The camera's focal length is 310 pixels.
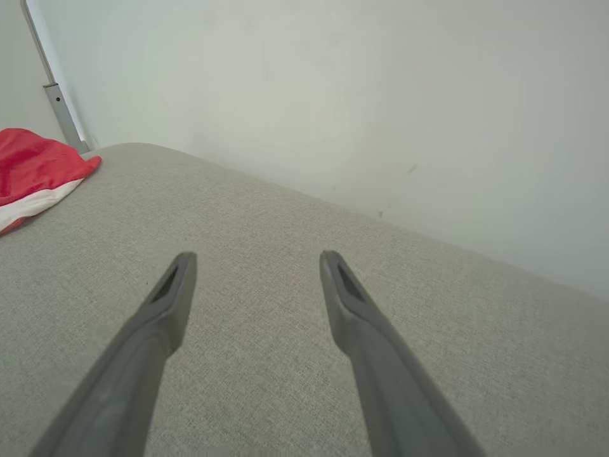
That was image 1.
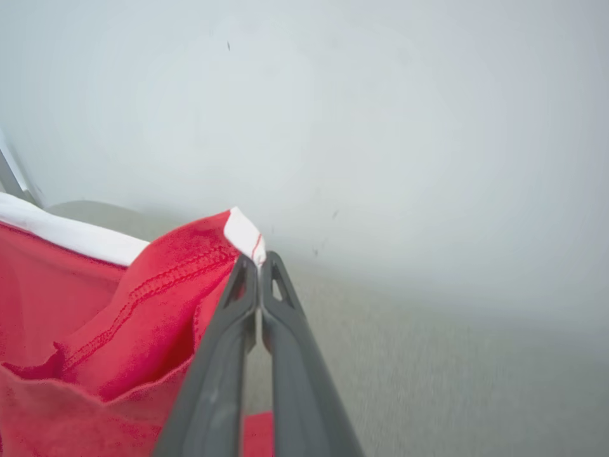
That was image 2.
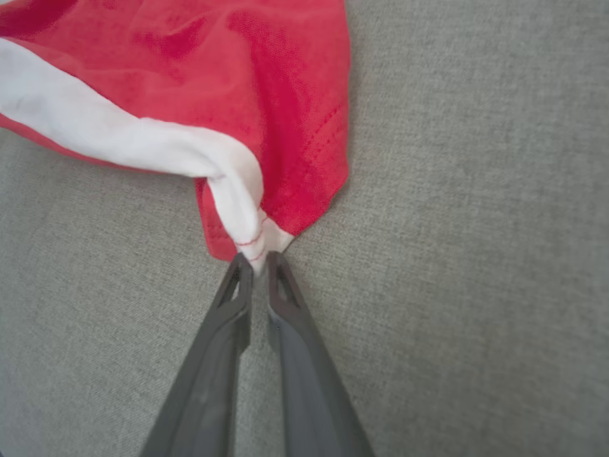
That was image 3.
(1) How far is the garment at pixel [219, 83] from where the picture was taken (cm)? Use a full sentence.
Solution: The depth of the garment at pixel [219, 83] is 10.5 centimetres.
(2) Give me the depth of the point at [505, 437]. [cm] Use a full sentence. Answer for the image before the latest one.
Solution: The camera is separated from the point at [505, 437] by 23.2 centimetres.
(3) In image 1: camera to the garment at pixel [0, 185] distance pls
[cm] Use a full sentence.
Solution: The image puts the garment at pixel [0, 185] at a depth of 32.9 centimetres.
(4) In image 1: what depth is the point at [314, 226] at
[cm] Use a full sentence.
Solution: The distance from the camera to the point at [314, 226] is 33.1 centimetres.
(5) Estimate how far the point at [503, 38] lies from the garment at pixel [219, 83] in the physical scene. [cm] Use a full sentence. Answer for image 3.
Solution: Measured point to point, the garment at pixel [219, 83] and the point at [503, 38] are 9.7 centimetres apart.
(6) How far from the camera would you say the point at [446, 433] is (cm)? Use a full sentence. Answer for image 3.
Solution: The z-distance from the camera to the point at [446, 433] is 7.6 centimetres.
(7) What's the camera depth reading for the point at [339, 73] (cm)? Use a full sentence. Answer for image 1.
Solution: The point at [339, 73] is at a depth of 45.7 centimetres.
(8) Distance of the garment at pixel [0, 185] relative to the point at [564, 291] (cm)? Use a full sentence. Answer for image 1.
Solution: distance from the point at [564, 291] to the garment at pixel [0, 185] is roughly 60.5 centimetres
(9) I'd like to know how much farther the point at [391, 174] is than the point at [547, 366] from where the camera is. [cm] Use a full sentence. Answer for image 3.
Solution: The difference in camera distance, the point at [391, 174] minus the point at [547, 366], is 2.6 centimetres.
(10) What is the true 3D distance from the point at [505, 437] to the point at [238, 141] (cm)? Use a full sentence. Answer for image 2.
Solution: The actual distance between the point at [505, 437] and the point at [238, 141] is close to 48.9 centimetres.
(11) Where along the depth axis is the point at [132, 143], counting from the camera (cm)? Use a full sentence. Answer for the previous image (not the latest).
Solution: In camera coordinates, the point at [132, 143] has a depth of 64.1 centimetres.
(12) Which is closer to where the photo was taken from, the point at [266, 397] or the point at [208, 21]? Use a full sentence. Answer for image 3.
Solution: The point at [266, 397] and the point at [208, 21] differ in depth, and the closer of them is the point at [266, 397].
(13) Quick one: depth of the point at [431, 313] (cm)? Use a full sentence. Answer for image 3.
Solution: The point at [431, 313] appears at a camera distance of 8.4 centimetres.
